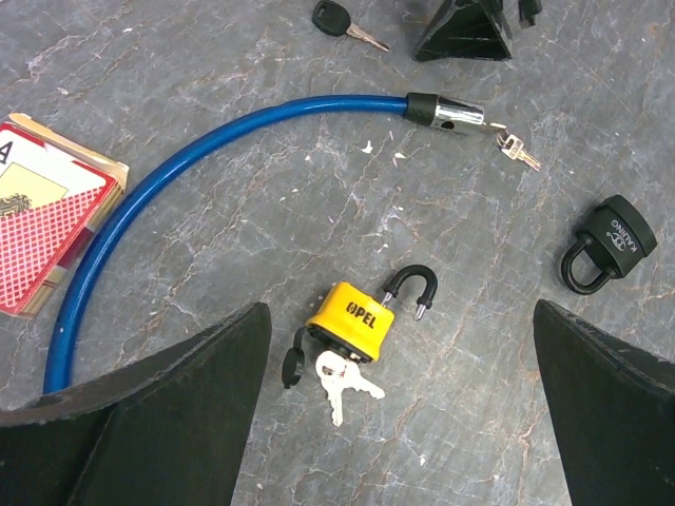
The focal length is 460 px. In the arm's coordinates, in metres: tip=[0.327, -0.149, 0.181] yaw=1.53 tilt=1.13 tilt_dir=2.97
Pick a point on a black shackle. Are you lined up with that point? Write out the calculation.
Black shackle: at (416, 269)
Spot straight below the gripper: (338, 335)
Offset right in the image ≈ 0.055 m
Offset up in the image ≈ 0.047 m
Image right, in the arm's axes = (cos(yaw), sin(yaw)) = (cos(1.53), sin(1.53)) = (0.041, 0.999)
Image up, in the arm's axes = (-sin(yaw), cos(yaw)) = (-0.999, 0.041)
Move = offset right × image right + offset up × image up = 0.055 × (0.041, 0.999) + 0.047 × (-0.999, 0.041) = (-0.045, 0.057) m
New position = tip + move = (0.327, -0.149) + (-0.045, 0.057) = (0.282, -0.092) m
Distance to move = √((-0.045)² + 0.057²) = 0.073 m
Lined up (within 0.02 m)? 0.073 ≥ 0.02, so no
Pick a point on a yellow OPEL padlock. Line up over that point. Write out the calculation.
Yellow OPEL padlock: at (350, 324)
Spot straight below the gripper: (338, 335)
Offset right in the image ≈ 0.008 m
Offset up in the image ≈ 0.007 m
Image right, in the arm's axes = (cos(yaw), sin(yaw)) = (cos(1.53), sin(1.53)) = (0.041, 0.999)
Image up, in the arm's axes = (-sin(yaw), cos(yaw)) = (-0.999, 0.041)
Move = offset right × image right + offset up × image up = 0.008 × (0.041, 0.999) + 0.007 × (-0.999, 0.041) = (-0.007, 0.008) m
New position = tip + move = (0.327, -0.149) + (-0.007, 0.008) = (0.320, -0.141) m
Distance to move = √((-0.007)² + 0.008²) = 0.011 m
Already lined up (within 0.02 m)? 0.011 < 0.02, so yes
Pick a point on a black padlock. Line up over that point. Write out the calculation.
Black padlock: at (617, 239)
Spot straight below the gripper: (338, 335)
Offset right in the image ≈ 0.226 m
Offset up in the image ≈ 0.079 m
Image right, in the arm's axes = (cos(yaw), sin(yaw)) = (cos(1.53), sin(1.53)) = (0.041, 0.999)
Image up, in the arm's axes = (-sin(yaw), cos(yaw)) = (-0.999, 0.041)
Move = offset right × image right + offset up × image up = 0.226 × (0.041, 0.999) + 0.079 × (-0.999, 0.041) = (-0.070, 0.229) m
New position = tip + move = (0.327, -0.149) + (-0.070, 0.229) = (0.257, 0.080) m
Distance to move = √((-0.070)² + 0.229²) = 0.239 m
Already lined up (within 0.02 m)? 0.239 ≥ 0.02, so no
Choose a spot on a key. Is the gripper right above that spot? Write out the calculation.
Key: at (508, 141)
Spot straight below the gripper: (338, 335)
Offset right in the image ≈ 0.143 m
Offset up in the image ≈ 0.165 m
Image right, in the arm's axes = (cos(yaw), sin(yaw)) = (cos(1.53), sin(1.53)) = (0.041, 0.999)
Image up, in the arm's axes = (-sin(yaw), cos(yaw)) = (-0.999, 0.041)
Move = offset right × image right + offset up × image up = 0.143 × (0.041, 0.999) + 0.165 × (-0.999, 0.041) = (-0.159, 0.150) m
New position = tip + move = (0.327, -0.149) + (-0.159, 0.150) = (0.168, 0.001) m
Distance to move = √((-0.159)² + 0.150²) = 0.219 m
Lined up (within 0.02 m)? 0.219 ≥ 0.02, so no
